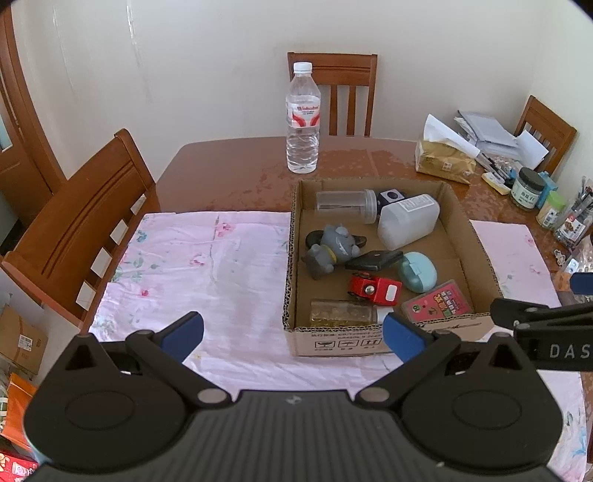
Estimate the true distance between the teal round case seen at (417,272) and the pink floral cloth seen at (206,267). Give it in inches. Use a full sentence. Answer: The teal round case seen at (417,272) and the pink floral cloth seen at (206,267) are 11.5in apart.
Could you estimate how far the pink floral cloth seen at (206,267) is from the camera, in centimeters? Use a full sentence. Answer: From the lens, the pink floral cloth seen at (206,267) is about 39.1cm away.
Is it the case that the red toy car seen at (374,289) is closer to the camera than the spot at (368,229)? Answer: yep
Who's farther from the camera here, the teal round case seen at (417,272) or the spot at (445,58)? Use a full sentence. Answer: Of the pair the teal round case seen at (417,272) and the spot at (445,58), the one farther out is the spot at (445,58).
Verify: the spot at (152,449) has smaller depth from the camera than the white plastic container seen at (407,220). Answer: yep
